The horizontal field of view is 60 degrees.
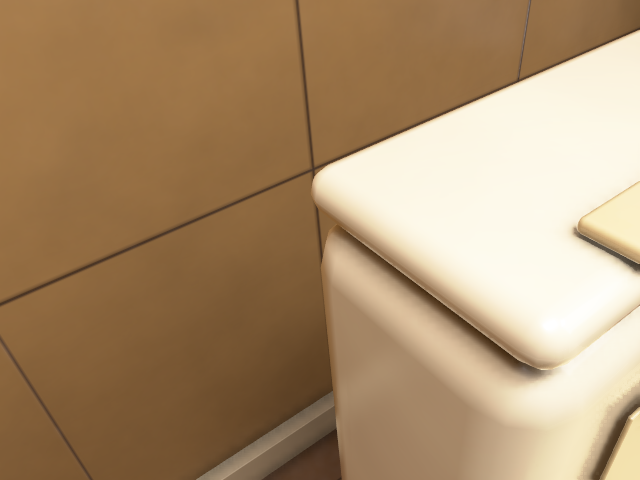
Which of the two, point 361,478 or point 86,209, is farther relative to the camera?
point 86,209

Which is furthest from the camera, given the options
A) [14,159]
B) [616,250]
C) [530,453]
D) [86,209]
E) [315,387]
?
[315,387]

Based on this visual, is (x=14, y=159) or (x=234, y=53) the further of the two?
(x=234, y=53)

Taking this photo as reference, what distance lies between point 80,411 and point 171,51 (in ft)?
1.642

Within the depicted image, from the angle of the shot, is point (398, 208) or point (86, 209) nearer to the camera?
point (398, 208)

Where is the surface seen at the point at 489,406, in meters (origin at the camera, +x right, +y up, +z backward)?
(0.086, -0.084, -0.278)

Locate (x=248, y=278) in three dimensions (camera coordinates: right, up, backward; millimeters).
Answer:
(-108, -58, -826)

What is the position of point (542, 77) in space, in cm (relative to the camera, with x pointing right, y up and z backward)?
(17.2, 12.6, -42.4)

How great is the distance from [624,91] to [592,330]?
0.235m

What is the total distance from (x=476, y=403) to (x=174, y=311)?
22.30 inches

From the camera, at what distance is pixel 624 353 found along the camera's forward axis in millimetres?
285

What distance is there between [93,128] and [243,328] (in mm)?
405

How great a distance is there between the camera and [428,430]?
0.337 meters

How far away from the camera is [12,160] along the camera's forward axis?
1.816ft

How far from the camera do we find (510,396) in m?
0.269

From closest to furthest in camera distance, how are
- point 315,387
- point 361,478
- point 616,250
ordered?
1. point 616,250
2. point 361,478
3. point 315,387

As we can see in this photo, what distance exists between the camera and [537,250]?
0.874 feet

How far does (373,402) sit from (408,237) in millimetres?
156

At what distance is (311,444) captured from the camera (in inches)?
43.69

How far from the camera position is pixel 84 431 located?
0.780m

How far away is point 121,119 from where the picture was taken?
0.599 meters

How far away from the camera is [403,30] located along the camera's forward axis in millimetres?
773

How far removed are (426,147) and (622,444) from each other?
219 mm
